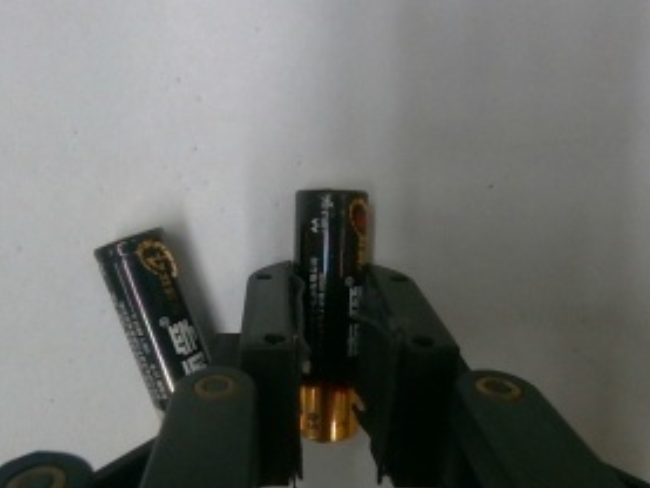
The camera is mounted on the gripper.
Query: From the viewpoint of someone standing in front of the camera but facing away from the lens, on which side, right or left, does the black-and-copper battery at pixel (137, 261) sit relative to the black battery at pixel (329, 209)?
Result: Left.
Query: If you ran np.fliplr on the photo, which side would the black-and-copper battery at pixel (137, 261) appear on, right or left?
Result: Right.
